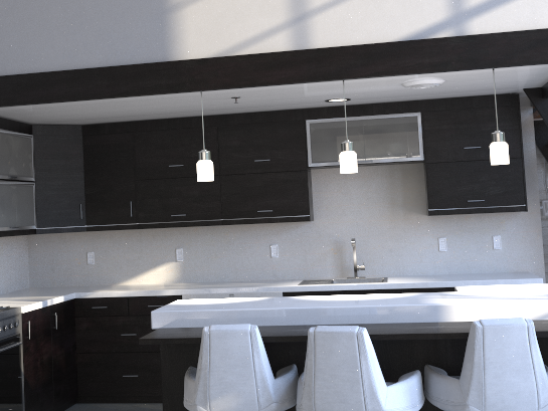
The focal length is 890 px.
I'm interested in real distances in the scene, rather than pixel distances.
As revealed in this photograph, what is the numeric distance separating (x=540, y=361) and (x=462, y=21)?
2036mm

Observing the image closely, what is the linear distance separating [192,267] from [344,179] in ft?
4.92

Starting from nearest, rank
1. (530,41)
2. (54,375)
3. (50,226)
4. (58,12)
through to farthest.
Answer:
(530,41) < (58,12) < (54,375) < (50,226)

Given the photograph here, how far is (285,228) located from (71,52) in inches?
110

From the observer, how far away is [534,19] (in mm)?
5056

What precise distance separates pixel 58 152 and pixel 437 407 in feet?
13.3

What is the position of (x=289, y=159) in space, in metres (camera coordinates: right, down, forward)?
(0.12, -0.38, 7.24)

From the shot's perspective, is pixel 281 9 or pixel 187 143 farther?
pixel 187 143

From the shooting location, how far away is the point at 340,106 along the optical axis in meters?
7.23

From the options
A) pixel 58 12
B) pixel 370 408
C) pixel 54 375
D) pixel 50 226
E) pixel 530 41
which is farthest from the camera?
pixel 50 226

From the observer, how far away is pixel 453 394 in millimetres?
4088

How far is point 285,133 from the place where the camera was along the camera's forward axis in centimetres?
724

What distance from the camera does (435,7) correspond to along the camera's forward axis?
5.12 m

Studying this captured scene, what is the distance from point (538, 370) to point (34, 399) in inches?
145

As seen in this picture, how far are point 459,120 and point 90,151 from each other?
302cm

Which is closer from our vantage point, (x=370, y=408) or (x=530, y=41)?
(x=370, y=408)

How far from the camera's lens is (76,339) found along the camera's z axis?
23.4ft

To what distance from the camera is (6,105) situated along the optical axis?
543cm

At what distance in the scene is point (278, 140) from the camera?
23.8 feet

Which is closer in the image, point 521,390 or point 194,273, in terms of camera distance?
point 521,390

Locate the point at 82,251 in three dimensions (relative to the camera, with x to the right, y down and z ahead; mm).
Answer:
(-1689, 410, 7805)

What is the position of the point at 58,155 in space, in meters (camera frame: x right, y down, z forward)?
(-1.80, -0.42, 7.33)

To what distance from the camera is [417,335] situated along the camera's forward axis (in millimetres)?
4179
